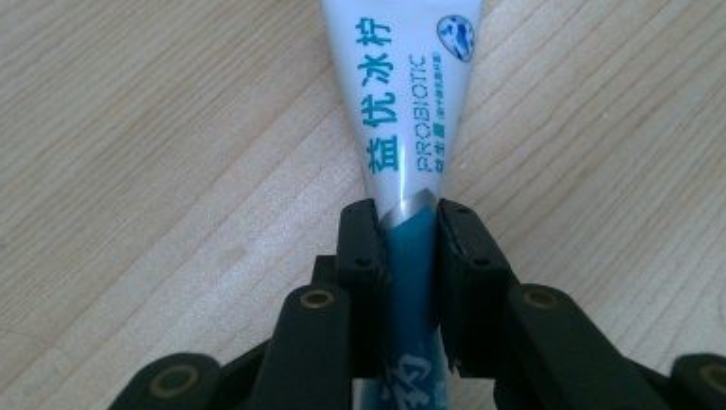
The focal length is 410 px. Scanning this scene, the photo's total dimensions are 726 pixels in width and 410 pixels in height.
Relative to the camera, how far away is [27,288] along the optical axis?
0.404 ft

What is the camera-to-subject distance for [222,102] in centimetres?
12.4

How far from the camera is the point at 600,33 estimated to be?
0.122 meters

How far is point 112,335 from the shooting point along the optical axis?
12.1cm

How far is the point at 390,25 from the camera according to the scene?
94mm

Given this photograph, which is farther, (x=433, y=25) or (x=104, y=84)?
(x=104, y=84)

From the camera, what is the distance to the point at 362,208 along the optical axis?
0.101 m

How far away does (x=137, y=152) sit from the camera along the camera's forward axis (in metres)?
0.124

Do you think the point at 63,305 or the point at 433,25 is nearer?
the point at 433,25

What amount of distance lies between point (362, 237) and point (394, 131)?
24 mm

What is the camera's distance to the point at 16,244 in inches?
4.89

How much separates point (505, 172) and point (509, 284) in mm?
53

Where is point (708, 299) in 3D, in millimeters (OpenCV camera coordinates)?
(99, 27, 116)

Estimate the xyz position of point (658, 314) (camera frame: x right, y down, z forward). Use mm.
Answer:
(85, 32, 116)

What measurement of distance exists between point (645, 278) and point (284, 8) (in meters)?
0.133

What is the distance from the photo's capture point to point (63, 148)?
125 millimetres

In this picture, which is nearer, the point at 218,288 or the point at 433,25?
the point at 433,25

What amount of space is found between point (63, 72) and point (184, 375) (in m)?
0.117

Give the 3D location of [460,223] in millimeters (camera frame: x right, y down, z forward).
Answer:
(21, 4, 87)

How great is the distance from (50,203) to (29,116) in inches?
1.10

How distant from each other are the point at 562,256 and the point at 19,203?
0.164m
